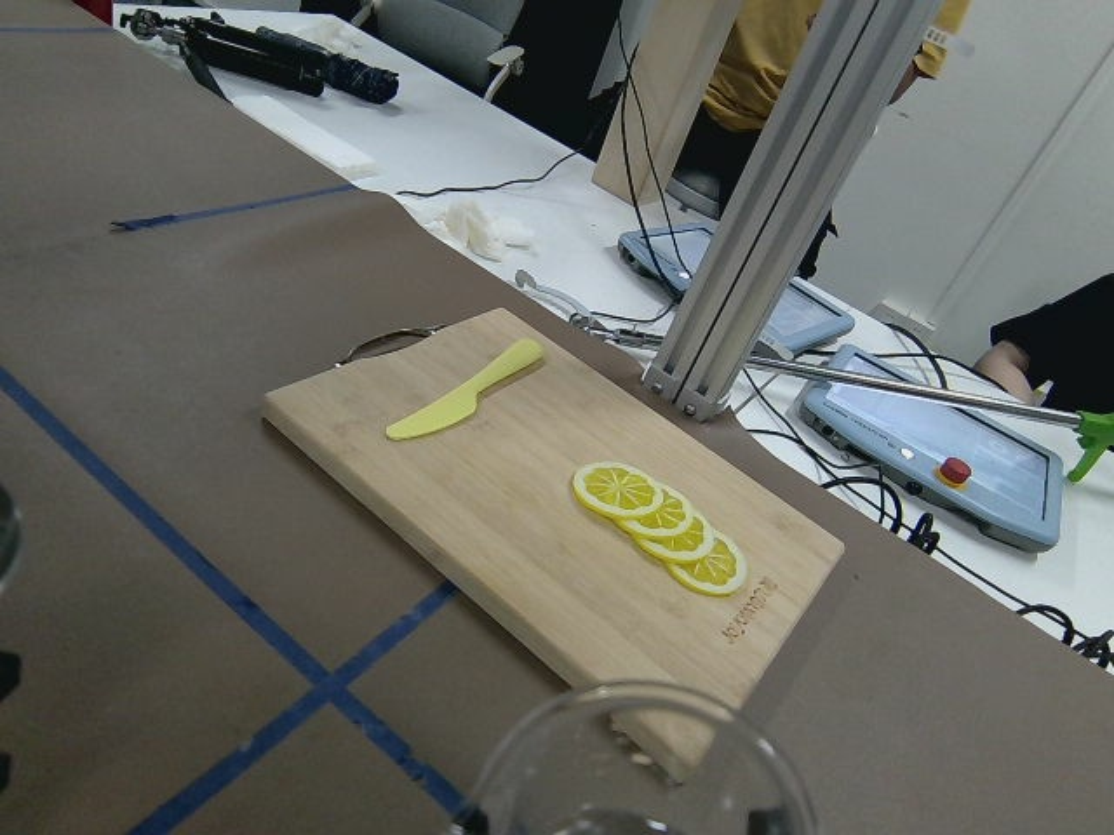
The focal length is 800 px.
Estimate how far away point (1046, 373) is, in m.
1.361
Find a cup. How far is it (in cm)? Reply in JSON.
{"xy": [624, 757], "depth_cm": 37.1}
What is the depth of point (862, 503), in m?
0.823
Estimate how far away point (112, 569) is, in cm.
39.3
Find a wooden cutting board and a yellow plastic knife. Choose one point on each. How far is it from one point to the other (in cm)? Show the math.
Wooden cutting board: pixel (477, 494), depth ~ 48.8 cm
Yellow plastic knife: pixel (458, 404), depth ~ 54.5 cm
Gap in the image plane ~ 5.9 cm
Depth gap = 54.5 - 48.8 = 5.7 cm
Straight-line distance = sqrt(gap in the image plane**2 + depth gap**2) = sqrt(5.9**2 + 5.7**2) = 8.2 cm
